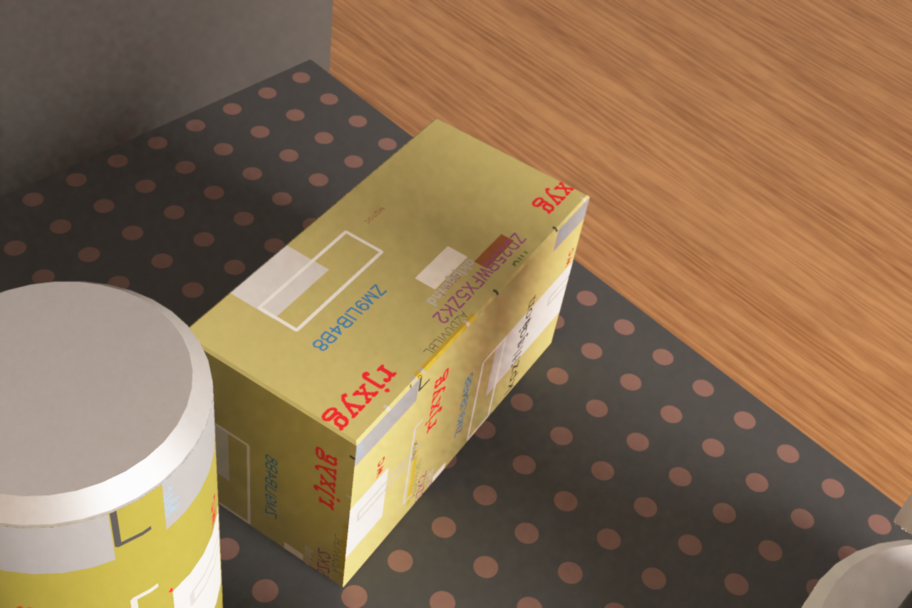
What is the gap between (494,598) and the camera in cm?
37.0

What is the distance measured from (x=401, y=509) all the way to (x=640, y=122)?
1423 millimetres

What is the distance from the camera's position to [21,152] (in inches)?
17.98

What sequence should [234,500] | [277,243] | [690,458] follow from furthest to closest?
1. [277,243]
2. [690,458]
3. [234,500]

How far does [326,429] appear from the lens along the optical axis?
0.32 meters

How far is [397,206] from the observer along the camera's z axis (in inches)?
14.83

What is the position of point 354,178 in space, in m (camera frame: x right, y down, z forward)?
(-0.041, -0.051, 0.494)

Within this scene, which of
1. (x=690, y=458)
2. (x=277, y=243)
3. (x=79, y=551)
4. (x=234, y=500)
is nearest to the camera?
(x=79, y=551)

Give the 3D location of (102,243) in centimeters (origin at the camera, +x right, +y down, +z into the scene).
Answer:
(-13.2, -2.2, 45.2)

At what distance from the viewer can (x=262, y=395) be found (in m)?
0.33

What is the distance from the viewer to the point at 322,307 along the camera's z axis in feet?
1.13

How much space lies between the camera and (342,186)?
49.0 centimetres

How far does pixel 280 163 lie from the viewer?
0.49m

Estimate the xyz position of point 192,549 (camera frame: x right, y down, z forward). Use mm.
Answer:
(-60, 56, 277)

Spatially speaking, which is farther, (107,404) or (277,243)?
(277,243)

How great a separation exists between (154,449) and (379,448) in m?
0.09

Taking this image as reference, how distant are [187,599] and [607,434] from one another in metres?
0.18

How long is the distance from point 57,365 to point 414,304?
4.62 inches

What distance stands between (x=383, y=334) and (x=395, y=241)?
0.125 ft

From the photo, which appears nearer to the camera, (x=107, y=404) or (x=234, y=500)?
(x=107, y=404)

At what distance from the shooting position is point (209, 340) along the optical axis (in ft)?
1.08

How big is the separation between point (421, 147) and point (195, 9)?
0.450 feet
